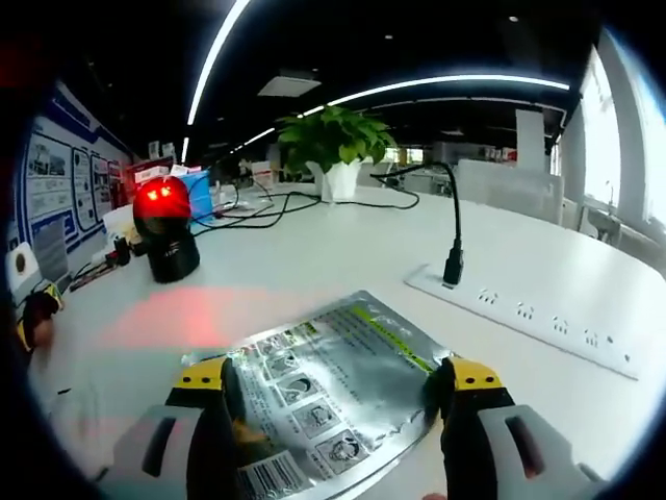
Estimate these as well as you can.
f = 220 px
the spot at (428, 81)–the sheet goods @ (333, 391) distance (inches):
175
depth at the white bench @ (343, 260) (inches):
10
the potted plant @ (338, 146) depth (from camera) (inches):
22
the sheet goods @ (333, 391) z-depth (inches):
4
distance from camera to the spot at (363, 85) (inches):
132
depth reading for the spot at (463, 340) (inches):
5
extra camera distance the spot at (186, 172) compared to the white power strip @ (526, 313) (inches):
12
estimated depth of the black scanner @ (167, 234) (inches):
8
